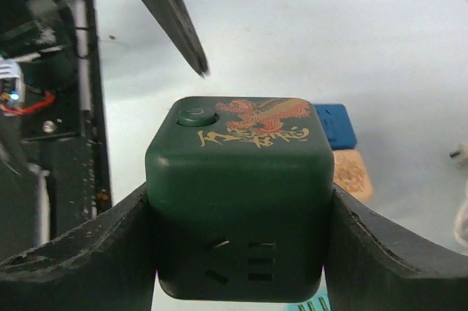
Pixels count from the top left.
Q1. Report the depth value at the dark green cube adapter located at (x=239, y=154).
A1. About 0.109 m from the camera.

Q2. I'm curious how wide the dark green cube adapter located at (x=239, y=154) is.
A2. Roughly 0.054 m.

